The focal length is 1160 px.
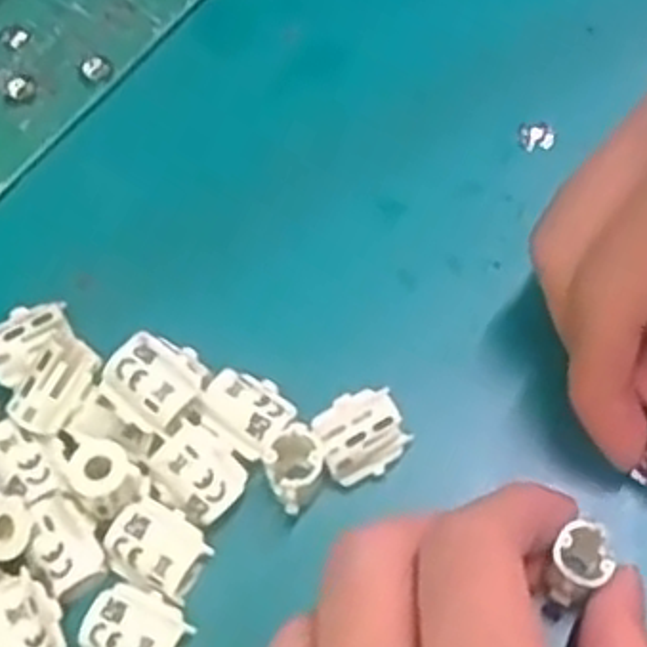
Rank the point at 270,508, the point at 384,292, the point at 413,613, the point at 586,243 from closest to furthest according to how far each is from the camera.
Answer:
the point at 413,613, the point at 586,243, the point at 270,508, the point at 384,292

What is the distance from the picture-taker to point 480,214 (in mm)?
324

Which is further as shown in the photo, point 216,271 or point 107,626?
point 216,271

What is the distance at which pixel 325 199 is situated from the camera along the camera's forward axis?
0.328 meters

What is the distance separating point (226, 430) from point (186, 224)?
64 mm

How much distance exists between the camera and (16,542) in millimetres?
277

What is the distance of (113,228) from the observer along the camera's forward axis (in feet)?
1.059

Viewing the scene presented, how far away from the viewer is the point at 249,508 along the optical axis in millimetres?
291

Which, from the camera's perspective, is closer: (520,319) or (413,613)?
(413,613)

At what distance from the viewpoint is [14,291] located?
0.319 meters

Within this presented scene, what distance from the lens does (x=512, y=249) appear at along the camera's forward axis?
317 millimetres

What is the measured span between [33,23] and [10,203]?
0.062 meters

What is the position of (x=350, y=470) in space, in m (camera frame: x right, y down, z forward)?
(0.007, 0.035, 0.289)

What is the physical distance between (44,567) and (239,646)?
0.048m

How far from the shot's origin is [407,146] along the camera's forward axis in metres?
0.337

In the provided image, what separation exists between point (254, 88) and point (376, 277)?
0.069 meters

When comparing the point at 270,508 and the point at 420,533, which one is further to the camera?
the point at 270,508

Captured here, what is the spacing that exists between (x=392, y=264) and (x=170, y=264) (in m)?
0.061

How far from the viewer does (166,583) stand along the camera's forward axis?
0.278 m

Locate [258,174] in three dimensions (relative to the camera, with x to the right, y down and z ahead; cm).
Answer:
(-1.8, -4.2, 32.9)

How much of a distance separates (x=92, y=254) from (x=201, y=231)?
0.030 meters

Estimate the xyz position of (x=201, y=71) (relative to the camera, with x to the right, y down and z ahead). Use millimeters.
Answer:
(-36, -74, 339)

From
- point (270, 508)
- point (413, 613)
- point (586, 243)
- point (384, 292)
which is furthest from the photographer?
point (384, 292)
